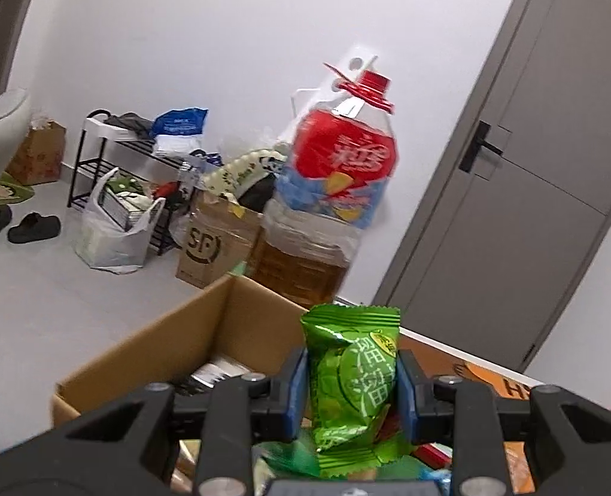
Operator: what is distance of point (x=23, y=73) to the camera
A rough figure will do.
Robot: 211 cm
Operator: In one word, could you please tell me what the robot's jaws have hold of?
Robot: Packet
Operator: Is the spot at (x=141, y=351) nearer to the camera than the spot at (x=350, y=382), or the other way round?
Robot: the spot at (x=350, y=382)
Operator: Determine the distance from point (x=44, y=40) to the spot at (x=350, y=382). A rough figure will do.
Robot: 279 cm
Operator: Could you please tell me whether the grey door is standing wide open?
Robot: No, the grey door is shut.
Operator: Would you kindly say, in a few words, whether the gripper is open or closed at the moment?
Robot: Partly closed, gripping something
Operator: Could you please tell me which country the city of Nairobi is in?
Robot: It is in Kenya
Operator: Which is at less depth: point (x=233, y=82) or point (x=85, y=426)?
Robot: point (x=85, y=426)
